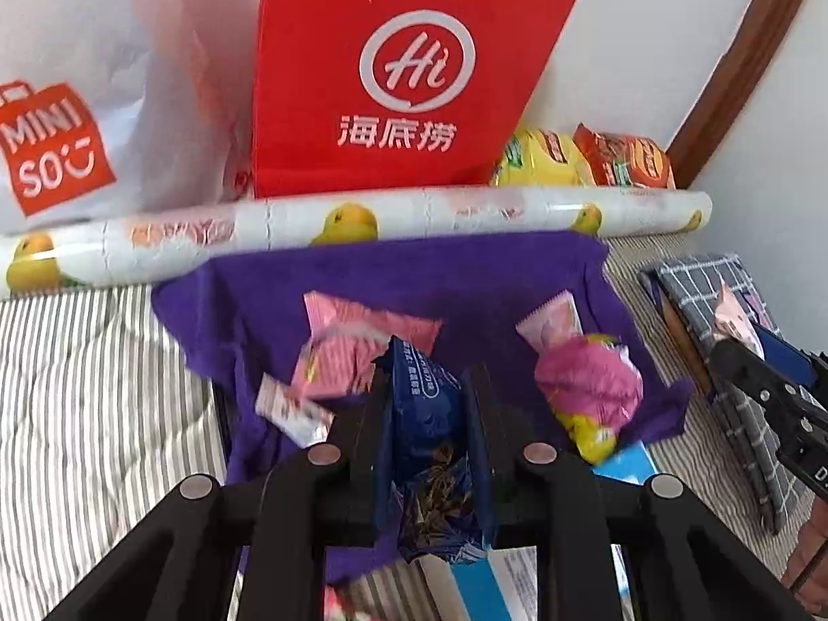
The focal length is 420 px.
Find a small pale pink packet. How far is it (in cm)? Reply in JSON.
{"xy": [555, 321], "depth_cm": 32.6}
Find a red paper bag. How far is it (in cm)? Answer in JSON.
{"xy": [410, 22], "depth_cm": 24.5}
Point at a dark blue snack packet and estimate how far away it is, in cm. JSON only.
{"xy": [430, 475], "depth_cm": 9.5}
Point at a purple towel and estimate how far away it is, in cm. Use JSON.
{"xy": [237, 315], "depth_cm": 26.7}
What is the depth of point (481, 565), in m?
0.168
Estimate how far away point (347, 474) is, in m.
0.072
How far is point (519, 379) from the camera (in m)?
0.312
